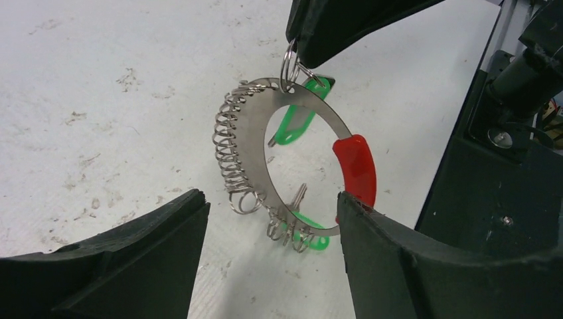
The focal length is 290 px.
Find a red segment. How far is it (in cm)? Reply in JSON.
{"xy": [350, 149], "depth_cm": 14.1}
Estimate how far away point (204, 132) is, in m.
0.306
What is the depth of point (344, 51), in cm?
39.8
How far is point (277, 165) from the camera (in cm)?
29.7
